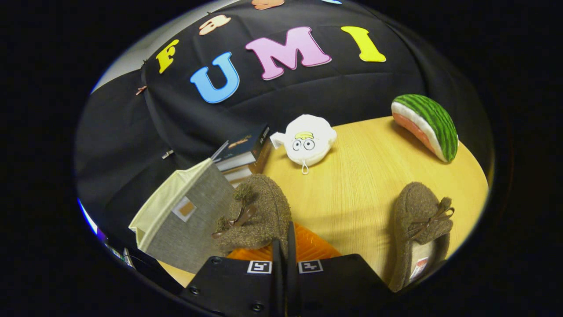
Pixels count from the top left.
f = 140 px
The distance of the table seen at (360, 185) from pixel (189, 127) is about 966 mm.
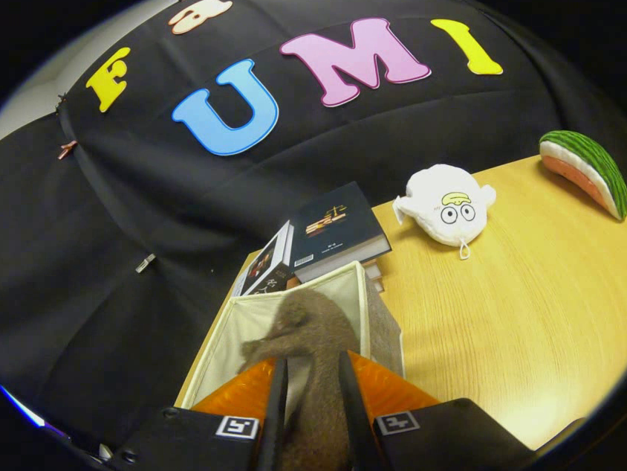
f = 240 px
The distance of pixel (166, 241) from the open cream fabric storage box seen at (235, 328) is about 718 mm.
